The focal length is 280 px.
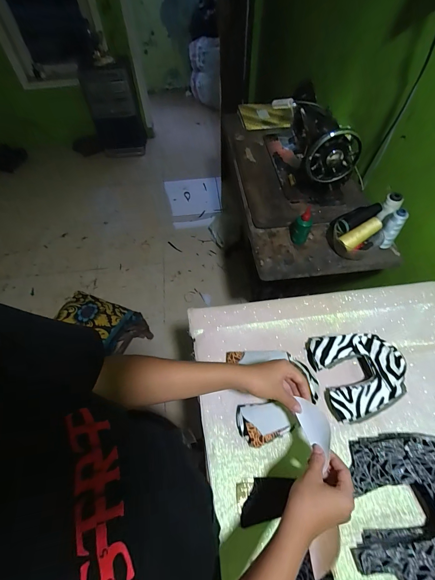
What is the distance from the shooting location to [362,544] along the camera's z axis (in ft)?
1.399

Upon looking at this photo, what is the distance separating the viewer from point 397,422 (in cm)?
52.1

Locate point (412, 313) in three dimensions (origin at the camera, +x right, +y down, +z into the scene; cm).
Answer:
(44.4, 5.4, 64.2)

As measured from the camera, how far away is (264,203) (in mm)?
866

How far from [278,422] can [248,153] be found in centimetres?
86.1

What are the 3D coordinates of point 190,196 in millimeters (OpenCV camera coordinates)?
(-201, -699, 2107)

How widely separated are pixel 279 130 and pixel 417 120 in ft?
1.584

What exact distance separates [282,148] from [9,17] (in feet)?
6.672

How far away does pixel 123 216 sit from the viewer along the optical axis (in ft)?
6.206

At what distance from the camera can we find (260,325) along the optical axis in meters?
0.640

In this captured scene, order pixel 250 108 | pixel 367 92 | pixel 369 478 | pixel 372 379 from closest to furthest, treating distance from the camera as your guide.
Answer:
1. pixel 369 478
2. pixel 372 379
3. pixel 367 92
4. pixel 250 108

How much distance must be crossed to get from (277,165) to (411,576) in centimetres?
97.9

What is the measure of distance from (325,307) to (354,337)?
0.120 metres

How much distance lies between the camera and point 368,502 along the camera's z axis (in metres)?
0.459

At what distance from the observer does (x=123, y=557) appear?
179 mm

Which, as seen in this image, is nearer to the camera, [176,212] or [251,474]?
[251,474]

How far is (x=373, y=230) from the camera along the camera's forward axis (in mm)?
717

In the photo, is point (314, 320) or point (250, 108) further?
point (250, 108)

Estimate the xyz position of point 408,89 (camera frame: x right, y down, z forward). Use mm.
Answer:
(467, -491, 690)

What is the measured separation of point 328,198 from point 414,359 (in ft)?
1.607

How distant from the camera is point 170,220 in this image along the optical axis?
207.1 cm

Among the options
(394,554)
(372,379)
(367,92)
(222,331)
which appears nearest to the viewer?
(394,554)

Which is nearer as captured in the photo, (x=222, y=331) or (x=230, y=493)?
(x=230, y=493)
